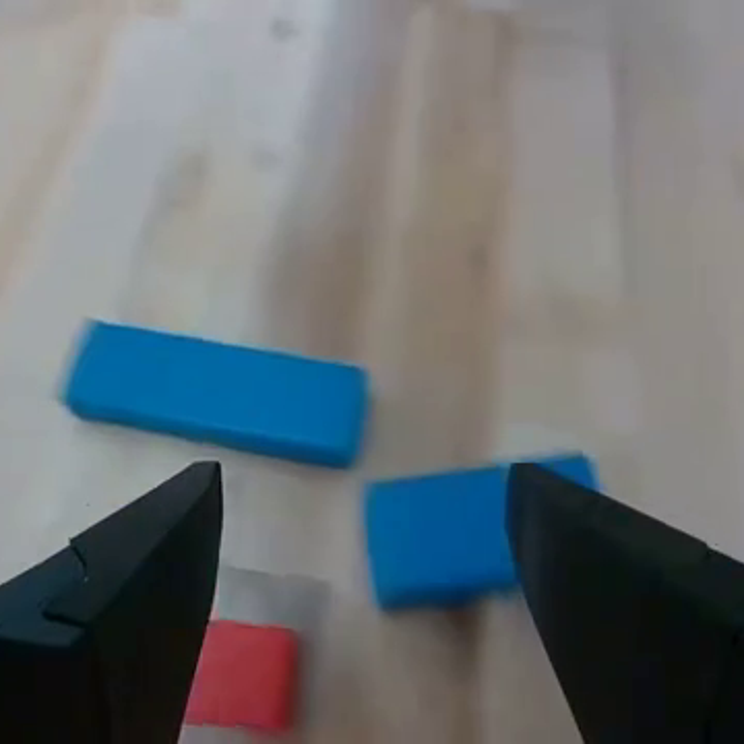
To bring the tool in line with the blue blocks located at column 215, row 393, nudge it left.
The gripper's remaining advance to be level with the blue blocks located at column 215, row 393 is 4in.
